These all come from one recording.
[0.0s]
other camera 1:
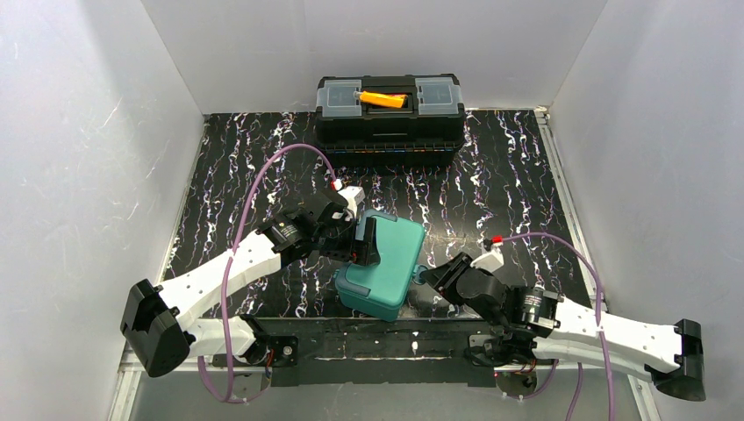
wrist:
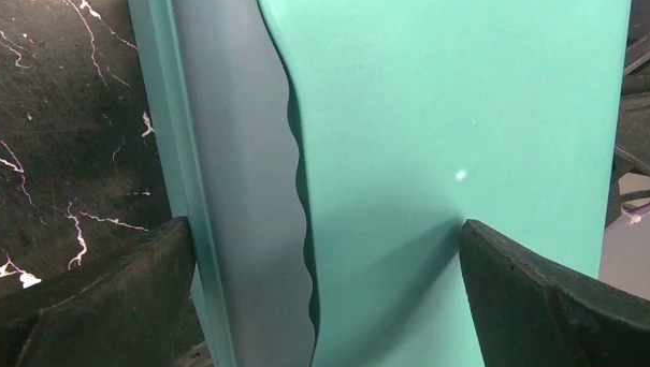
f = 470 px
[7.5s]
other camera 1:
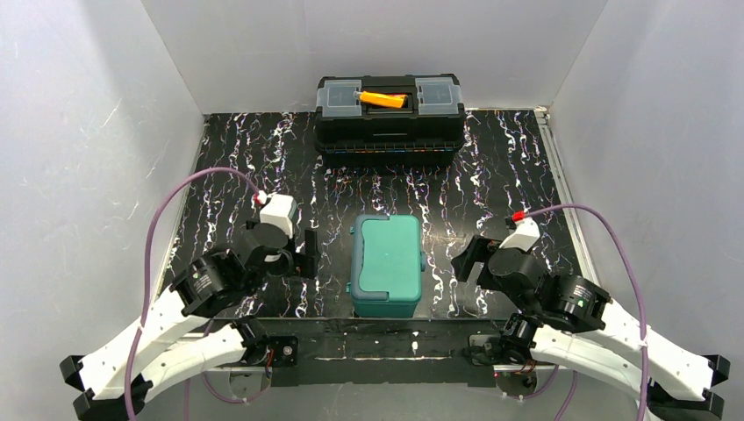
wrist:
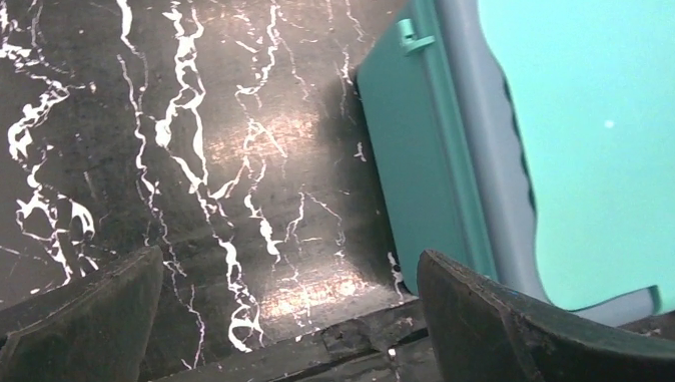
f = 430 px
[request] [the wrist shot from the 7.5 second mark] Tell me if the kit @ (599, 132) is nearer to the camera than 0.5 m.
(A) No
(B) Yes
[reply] (B) Yes
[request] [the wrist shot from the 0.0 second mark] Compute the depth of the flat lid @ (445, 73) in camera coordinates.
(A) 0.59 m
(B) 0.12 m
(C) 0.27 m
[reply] (B) 0.12 m
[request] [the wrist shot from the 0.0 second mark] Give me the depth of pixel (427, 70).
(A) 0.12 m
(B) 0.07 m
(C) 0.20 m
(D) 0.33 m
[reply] (A) 0.12 m
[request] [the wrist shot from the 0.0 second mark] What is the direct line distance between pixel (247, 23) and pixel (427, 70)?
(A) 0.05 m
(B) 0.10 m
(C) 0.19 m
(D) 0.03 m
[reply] (A) 0.05 m
